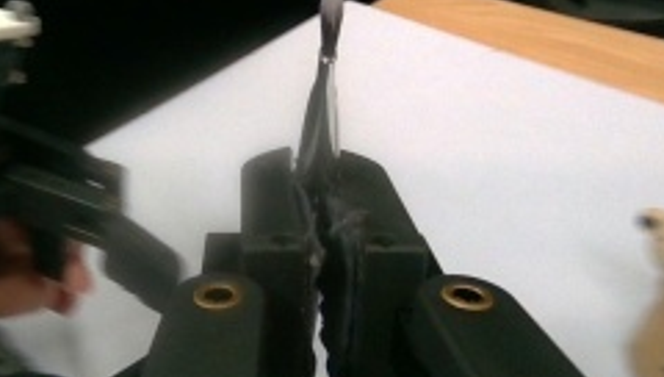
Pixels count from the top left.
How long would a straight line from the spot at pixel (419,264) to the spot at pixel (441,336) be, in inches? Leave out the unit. 0.5
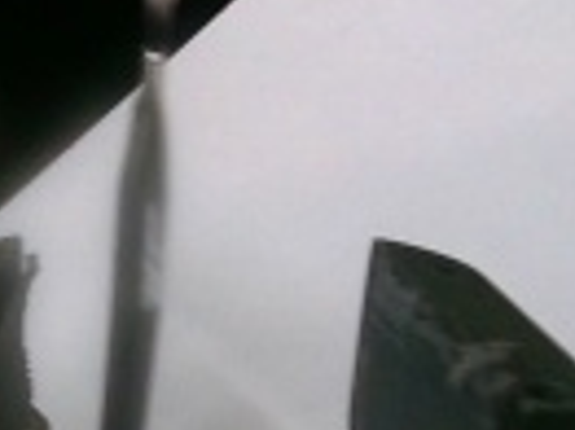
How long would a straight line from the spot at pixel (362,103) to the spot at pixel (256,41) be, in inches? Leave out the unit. 4.3
